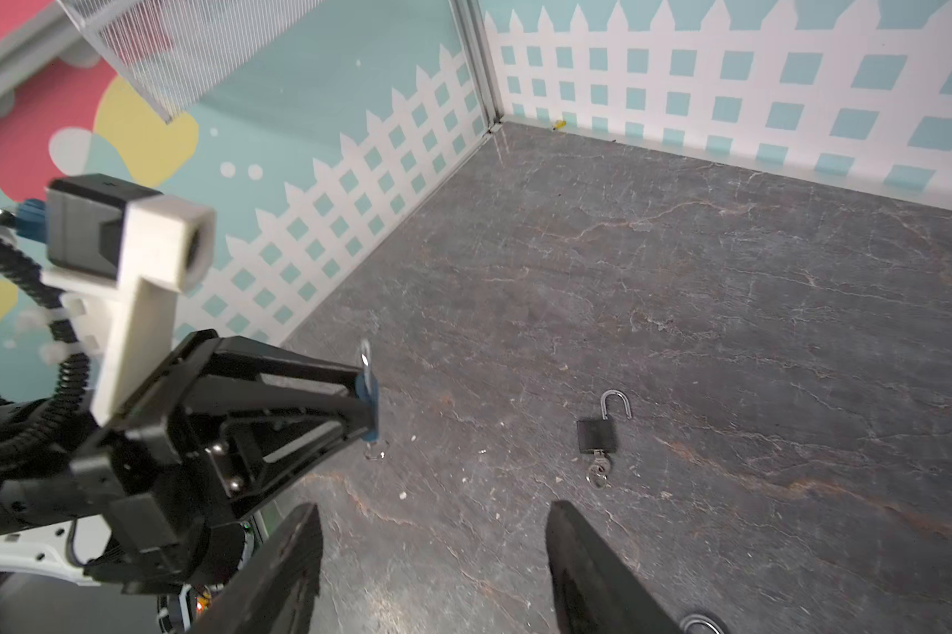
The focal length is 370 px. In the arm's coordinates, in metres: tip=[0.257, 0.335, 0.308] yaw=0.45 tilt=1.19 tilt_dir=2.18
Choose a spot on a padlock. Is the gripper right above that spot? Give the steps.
Padlock: pixel (596, 434)
Spot straight below the gripper: (566, 609)
Offset right in the image ≈ 0.059 m
Offset up in the image ≈ 0.125 m
Image right, in the arm's axes = (cos(yaw), sin(yaw)) = (cos(0.45), sin(0.45)) = (0.900, 0.435)
Image up, in the arm's axes = (-sin(yaw), cos(yaw)) = (-0.435, 0.900)
Move = offset right × image right + offset up × image up = 0.059 × (0.900, 0.435) + 0.125 × (-0.435, 0.900) = (-0.001, 0.138) m
Target = tip + move = (0.257, 0.335) + (-0.001, 0.138) = (0.256, 0.473) m
Distance to move = √((-0.001)² + 0.138²) = 0.138 m
Lined up (within 0.02 m)? 0.138 ≥ 0.02, so no
